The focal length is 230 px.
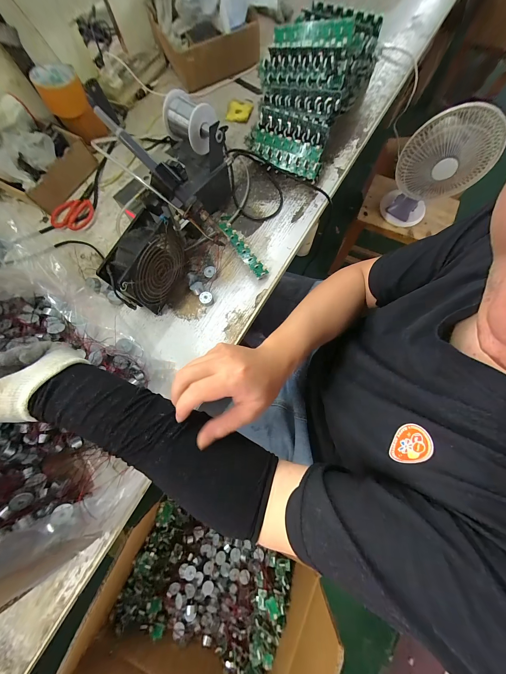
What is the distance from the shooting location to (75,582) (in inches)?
12.21

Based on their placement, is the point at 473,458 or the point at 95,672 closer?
the point at 473,458

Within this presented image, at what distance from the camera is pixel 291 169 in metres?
0.445

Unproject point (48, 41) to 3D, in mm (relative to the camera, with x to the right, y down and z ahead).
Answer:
(-384, -557, 429)

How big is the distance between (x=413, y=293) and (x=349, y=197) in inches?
43.94

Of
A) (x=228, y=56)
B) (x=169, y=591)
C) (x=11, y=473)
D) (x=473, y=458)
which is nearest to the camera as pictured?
(x=473, y=458)

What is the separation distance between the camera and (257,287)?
1.373ft

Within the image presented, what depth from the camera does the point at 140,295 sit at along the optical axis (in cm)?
34.6

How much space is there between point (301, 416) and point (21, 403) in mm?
380

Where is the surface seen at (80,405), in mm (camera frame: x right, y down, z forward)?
(-166, 66, 218)

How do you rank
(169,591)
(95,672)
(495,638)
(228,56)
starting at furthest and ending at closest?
(228,56), (169,591), (95,672), (495,638)

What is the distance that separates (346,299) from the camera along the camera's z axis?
34.5 centimetres

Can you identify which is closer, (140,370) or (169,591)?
(140,370)

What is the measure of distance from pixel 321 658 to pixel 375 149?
1491 millimetres

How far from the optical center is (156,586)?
46.6 centimetres

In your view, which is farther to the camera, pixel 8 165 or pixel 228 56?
pixel 228 56

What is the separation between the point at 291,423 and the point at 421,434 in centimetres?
25.9

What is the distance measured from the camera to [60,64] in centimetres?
45.9

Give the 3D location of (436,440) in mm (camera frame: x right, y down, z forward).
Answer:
(152, 85, 189)

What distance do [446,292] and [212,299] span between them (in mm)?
328

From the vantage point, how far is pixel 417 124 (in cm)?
126.2

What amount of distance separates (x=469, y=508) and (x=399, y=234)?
0.863 metres

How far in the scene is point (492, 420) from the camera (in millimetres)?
163
